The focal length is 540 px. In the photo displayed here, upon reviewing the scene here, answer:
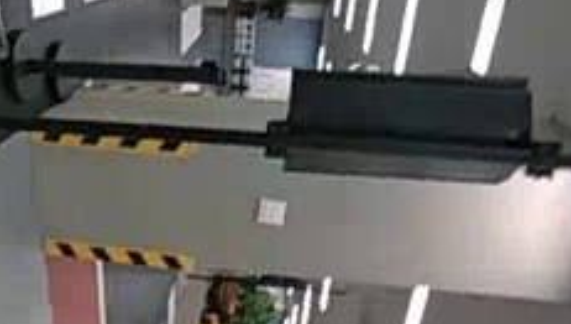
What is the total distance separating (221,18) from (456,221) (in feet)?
33.79

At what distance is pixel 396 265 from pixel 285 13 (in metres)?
11.68

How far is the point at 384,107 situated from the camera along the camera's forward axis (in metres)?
1.69

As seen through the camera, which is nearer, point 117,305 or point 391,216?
point 391,216

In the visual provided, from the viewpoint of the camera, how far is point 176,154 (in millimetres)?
2441

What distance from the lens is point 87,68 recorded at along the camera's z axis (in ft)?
7.60

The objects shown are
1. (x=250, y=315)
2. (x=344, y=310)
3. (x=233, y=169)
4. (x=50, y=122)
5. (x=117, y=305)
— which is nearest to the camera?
(x=50, y=122)

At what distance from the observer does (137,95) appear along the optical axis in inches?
116.01

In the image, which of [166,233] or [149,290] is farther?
[149,290]

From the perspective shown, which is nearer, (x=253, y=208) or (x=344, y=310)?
(x=253, y=208)

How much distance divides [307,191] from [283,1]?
11616 mm

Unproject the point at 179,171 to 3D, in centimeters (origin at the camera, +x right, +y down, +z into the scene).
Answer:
(-50.1, 4.6, 247.3)

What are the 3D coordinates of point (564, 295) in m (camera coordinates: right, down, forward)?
(1.318, 0.647, 2.750)

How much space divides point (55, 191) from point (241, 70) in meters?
11.21

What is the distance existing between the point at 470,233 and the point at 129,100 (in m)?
1.83

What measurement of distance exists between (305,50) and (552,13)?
10.60 metres

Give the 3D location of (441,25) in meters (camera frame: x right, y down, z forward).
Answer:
(1.432, -1.273, 5.452)

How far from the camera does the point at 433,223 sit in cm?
258.8

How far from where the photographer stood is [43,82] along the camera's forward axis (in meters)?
2.51

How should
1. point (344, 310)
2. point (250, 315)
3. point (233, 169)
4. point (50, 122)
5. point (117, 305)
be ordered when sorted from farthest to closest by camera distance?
1. point (250, 315)
2. point (344, 310)
3. point (117, 305)
4. point (233, 169)
5. point (50, 122)

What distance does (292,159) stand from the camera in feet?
5.80

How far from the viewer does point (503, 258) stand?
2.67 metres

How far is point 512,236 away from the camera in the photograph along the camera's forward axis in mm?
2618
